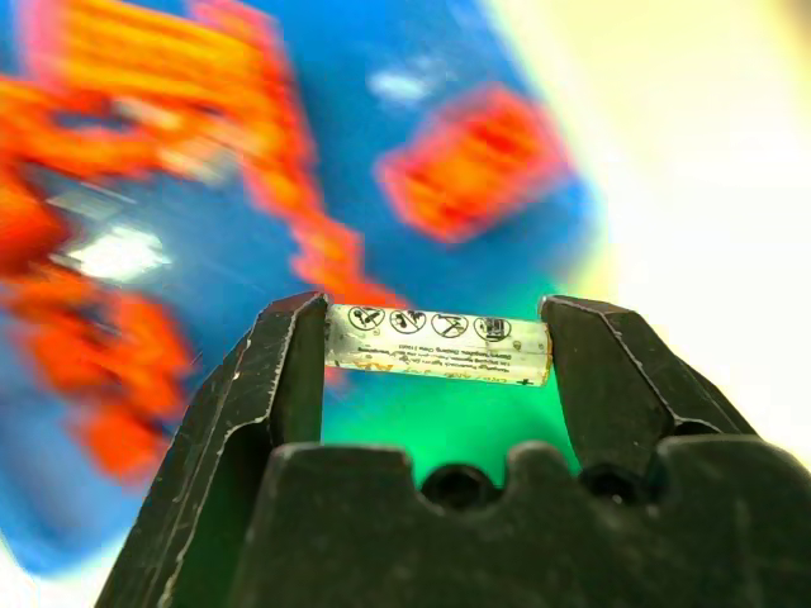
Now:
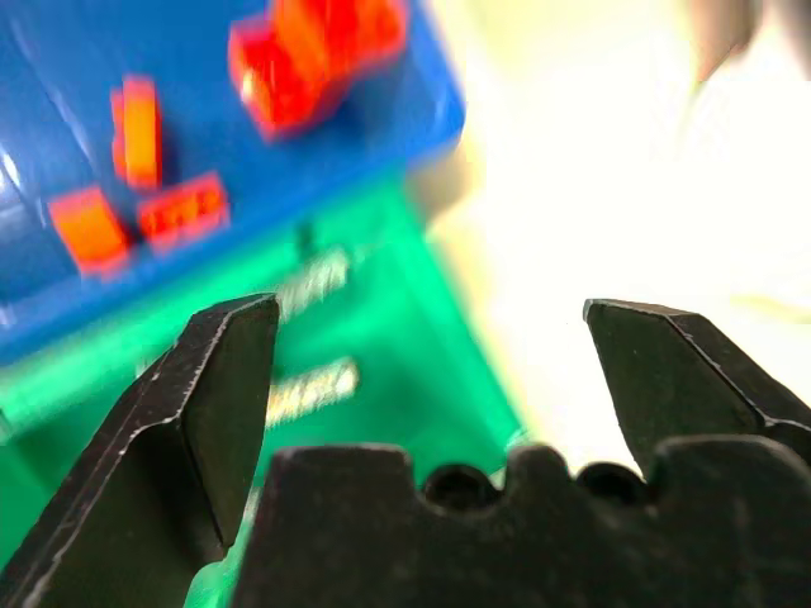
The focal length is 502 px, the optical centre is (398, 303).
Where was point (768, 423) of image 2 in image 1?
on the gripper
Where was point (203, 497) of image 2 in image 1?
on the gripper
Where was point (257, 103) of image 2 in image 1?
moved
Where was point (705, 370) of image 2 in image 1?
on the gripper
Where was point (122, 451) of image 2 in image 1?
on the gripper
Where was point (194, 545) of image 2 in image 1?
on the gripper
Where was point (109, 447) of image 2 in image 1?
on the gripper
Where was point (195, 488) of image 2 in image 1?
on the gripper
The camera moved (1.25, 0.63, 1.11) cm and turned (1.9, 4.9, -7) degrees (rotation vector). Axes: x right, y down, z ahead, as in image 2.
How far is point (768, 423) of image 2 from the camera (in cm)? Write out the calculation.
In image 1: it moves with the camera, so can't triangulate
Depth by eye ≈ 6.0 cm
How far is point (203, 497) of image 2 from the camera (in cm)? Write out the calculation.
In image 1: it moves with the camera, so can't triangulate
Depth by eye ≈ 6.4 cm
